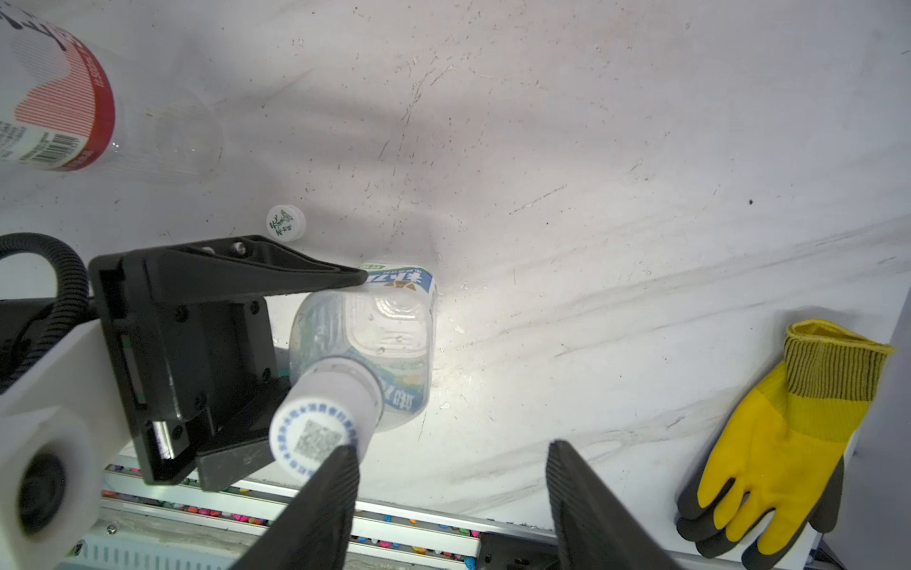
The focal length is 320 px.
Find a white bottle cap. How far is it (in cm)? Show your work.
Location: (330, 410)
Opposite edges: (288, 394), (367, 446)
Span in pixels = √((367 − 288)² + (446 − 394)²) = 95 px
Physical span ≈ 3.0 cm
Distance from the camera = focal length × physical span ÷ span in pixels = 320 × 3.0 ÷ 95 = 10.1 cm
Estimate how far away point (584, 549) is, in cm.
7.5
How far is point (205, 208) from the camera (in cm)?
28.7
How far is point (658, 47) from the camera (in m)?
0.264
